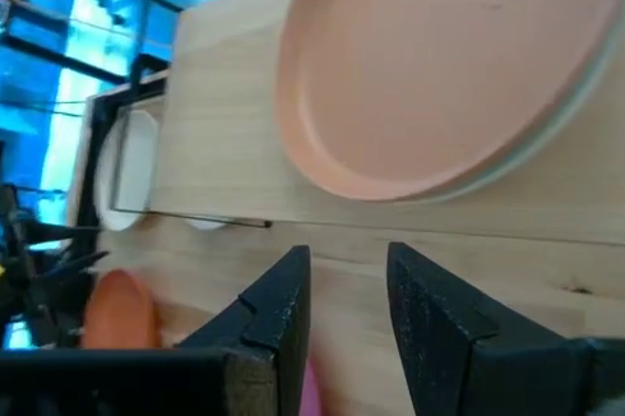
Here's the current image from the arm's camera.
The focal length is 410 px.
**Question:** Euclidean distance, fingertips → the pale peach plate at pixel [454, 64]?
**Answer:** 14.8 cm

